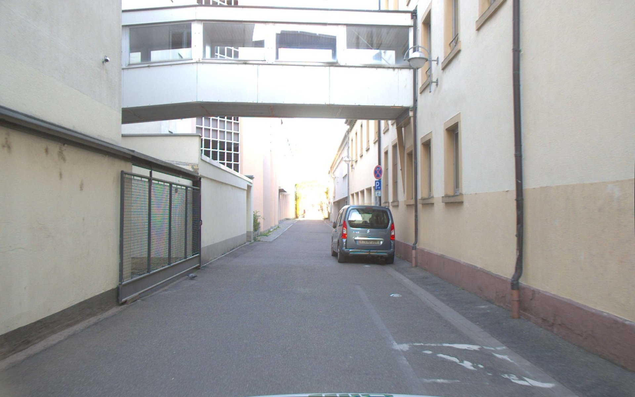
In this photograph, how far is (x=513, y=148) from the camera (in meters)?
8.22

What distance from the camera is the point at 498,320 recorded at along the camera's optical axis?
782cm

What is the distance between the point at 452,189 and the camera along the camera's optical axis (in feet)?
39.8

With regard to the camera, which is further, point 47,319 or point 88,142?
point 88,142

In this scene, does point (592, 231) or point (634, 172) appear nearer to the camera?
point (634, 172)

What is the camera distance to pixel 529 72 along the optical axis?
24.3 feet

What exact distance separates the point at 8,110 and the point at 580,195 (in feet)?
20.1

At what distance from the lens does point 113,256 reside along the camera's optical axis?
7.95 m

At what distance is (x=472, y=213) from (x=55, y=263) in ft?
24.2

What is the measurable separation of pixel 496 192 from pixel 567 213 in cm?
254

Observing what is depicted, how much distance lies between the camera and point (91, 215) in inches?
284

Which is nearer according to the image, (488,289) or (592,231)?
(592,231)

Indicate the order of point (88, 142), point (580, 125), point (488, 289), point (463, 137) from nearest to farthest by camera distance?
point (580, 125) < point (88, 142) < point (488, 289) < point (463, 137)

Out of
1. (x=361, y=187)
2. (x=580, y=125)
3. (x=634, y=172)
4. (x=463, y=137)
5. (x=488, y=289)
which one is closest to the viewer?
(x=634, y=172)

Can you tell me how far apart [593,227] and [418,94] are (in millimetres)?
10168

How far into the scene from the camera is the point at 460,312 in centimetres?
866

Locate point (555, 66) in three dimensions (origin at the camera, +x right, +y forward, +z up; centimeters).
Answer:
(294, 673, 154)

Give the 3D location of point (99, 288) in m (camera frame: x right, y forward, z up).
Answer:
(-3.10, 7.41, -1.23)

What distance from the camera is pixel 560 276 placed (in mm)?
6647

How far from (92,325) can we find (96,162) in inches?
82.4

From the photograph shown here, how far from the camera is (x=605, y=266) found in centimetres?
562

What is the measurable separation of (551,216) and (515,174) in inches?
51.6

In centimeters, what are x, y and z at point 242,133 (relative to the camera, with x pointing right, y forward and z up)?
(-497, 3293, 361)
